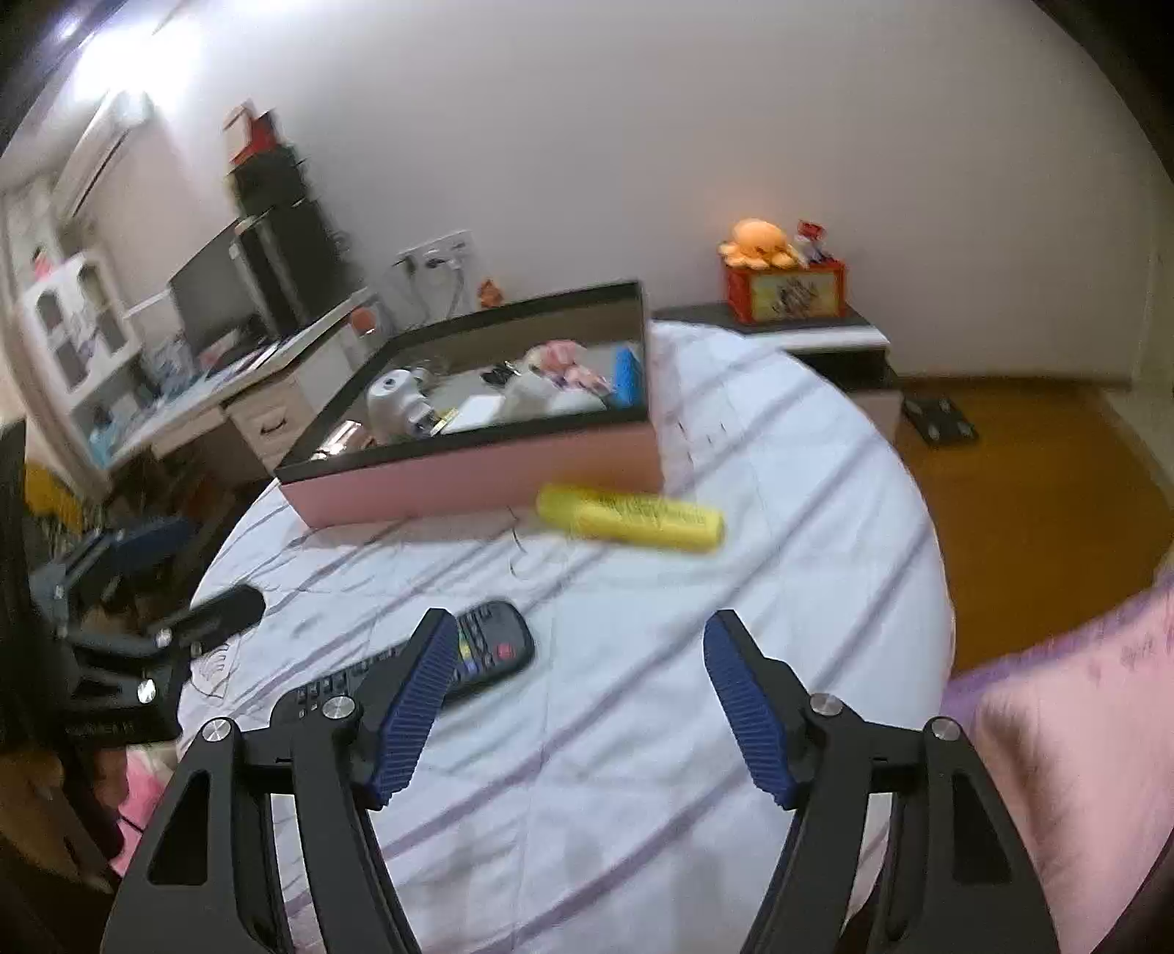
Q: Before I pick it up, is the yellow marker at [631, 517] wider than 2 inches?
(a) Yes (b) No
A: (b) No
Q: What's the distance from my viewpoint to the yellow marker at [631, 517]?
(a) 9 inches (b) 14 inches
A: (a) 9 inches
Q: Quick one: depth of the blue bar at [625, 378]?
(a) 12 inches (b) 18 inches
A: (a) 12 inches
